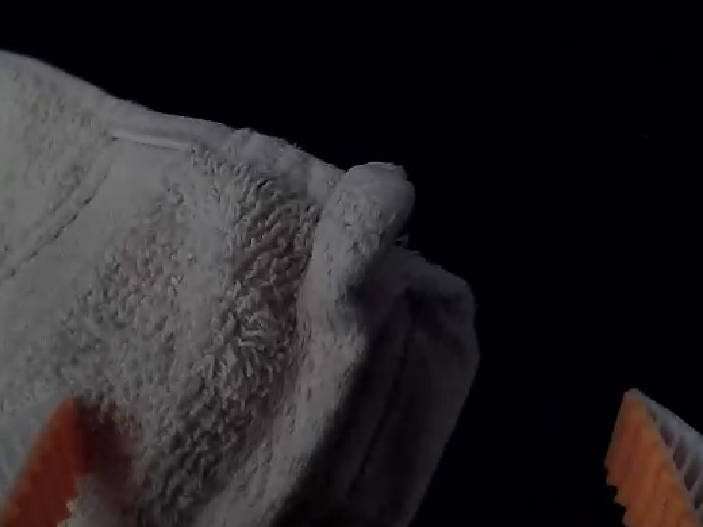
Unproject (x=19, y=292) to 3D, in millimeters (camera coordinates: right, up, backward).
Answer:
(-70, -6, -145)

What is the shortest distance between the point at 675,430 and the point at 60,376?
11.0 centimetres

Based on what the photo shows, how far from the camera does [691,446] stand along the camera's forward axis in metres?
0.103

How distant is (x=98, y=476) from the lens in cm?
12.1

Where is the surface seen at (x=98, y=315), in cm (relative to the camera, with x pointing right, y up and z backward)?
(-4.8, -1.0, -13.4)

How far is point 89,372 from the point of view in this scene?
129 mm

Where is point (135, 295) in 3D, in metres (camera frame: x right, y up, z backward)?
(-0.040, -0.006, -0.133)

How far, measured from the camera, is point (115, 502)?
11.8 centimetres

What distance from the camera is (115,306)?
13.4cm

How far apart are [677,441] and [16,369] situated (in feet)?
0.400

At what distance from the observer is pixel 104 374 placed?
12.8 centimetres

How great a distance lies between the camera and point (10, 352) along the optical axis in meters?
0.137

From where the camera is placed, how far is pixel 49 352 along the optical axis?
134 mm

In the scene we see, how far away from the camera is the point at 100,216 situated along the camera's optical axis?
0.148 m
